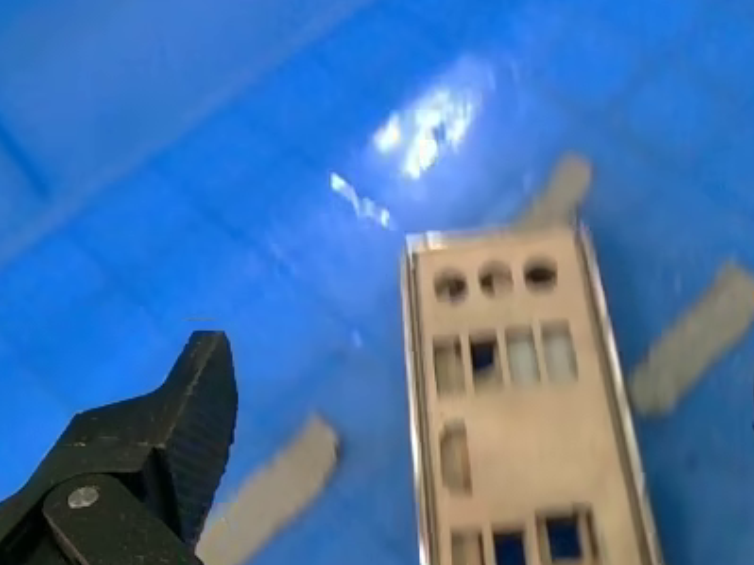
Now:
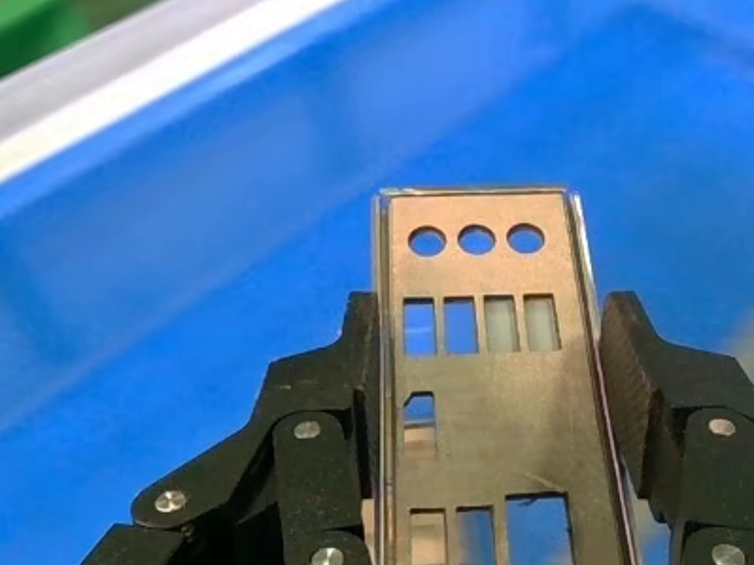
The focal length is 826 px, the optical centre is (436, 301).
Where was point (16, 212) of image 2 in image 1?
out of view
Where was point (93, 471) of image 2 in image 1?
[98, 307]
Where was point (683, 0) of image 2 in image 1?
out of view
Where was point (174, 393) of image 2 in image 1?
[185, 222]
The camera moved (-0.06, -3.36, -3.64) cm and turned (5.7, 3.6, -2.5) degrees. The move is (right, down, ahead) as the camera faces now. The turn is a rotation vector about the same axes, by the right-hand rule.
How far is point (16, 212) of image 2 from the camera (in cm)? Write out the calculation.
In image 1: out of view, so can't triangulate
Estimated depth ≈ 23.3 cm
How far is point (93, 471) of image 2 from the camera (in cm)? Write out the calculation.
In image 1: (98, 307)
Lens distortion: small
With the camera's turn undone = (98, 307) rotated by (-5.7, -3.6, 2.5) degrees = (32, 374)
Shift in y = 374 − 471 = -97 px
Pixels from centre = 374 − 301 = 73 px
Depth = (focal length × move down − pixels from centre × move ahead) / shift = (826 × (-3.36) − 73 × (-3.64)) / (-97) = (-2775.36 − (-265.72)) / (-97) = -2509.64 / (-97) = 25.9 cm
